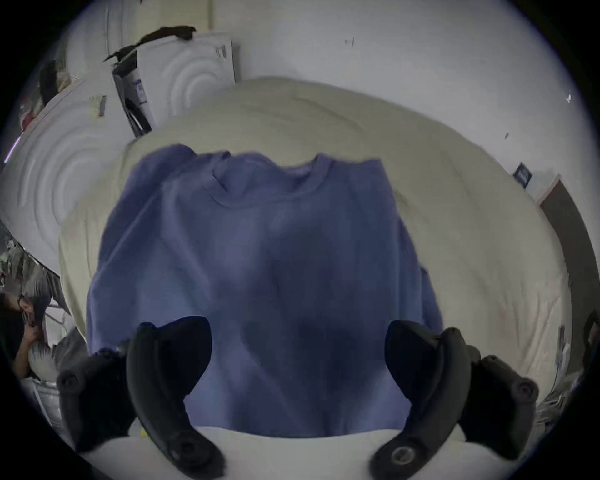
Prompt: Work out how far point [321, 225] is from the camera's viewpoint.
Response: The range from the camera to point [321, 225] is 15.3 centimetres.

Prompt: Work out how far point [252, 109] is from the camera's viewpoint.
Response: The range from the camera to point [252, 109] is 29.0 centimetres.

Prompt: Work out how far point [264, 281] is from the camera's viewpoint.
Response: The range from the camera to point [264, 281] is 13.0 centimetres.

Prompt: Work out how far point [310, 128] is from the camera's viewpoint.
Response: The range from the camera to point [310, 128] is 24.1 centimetres.

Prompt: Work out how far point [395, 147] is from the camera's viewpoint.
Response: The range from the camera to point [395, 147] is 23.2 centimetres.

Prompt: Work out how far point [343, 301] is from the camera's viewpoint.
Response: The range from the camera to point [343, 301] is 12.3 centimetres.

